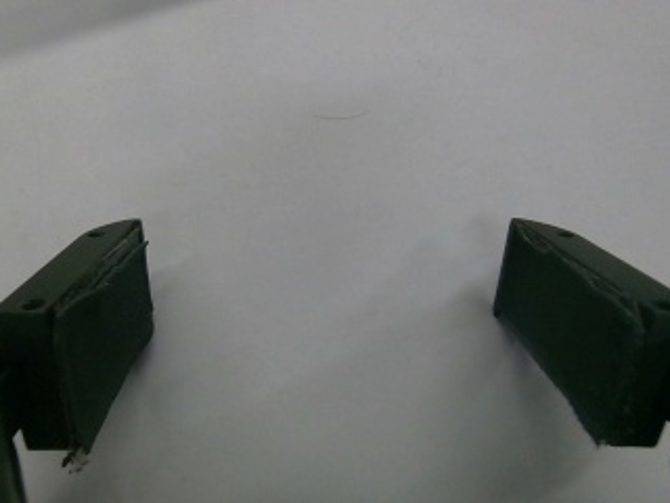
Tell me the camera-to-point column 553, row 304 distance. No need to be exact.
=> Around 3 inches.
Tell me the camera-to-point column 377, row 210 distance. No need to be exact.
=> Around 5 inches.
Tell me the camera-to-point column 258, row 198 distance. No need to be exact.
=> Around 5 inches.
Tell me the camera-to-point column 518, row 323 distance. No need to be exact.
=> Around 4 inches.
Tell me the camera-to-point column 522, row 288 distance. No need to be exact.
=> Around 4 inches.
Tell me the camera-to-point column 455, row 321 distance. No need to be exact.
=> Around 4 inches.
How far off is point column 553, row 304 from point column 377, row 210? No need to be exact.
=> Around 2 inches.
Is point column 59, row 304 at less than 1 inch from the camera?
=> No.
